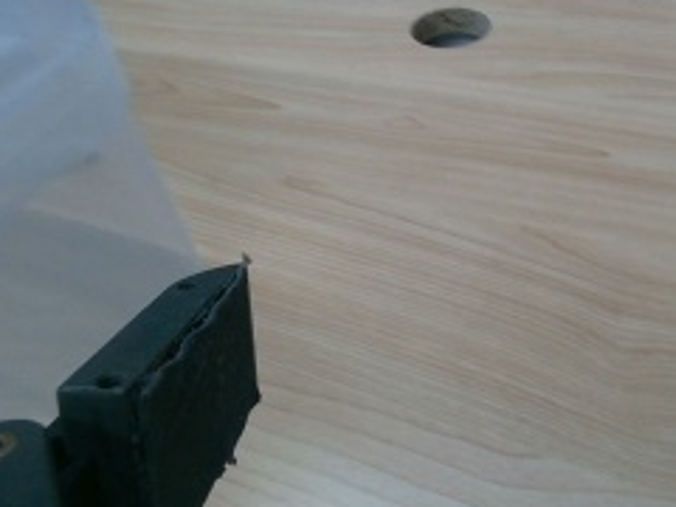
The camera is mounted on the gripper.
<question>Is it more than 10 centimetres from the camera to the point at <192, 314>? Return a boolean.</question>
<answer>false</answer>
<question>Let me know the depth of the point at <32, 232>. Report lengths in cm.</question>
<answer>~17.9 centimetres</answer>
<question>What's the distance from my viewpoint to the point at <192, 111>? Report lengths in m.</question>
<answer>~0.354 metres</answer>
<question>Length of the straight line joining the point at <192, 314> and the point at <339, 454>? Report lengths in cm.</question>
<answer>~12.8 centimetres</answer>
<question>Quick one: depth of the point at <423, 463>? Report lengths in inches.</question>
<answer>~7.5 inches</answer>
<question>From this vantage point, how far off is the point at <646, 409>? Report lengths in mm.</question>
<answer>~184 millimetres</answer>
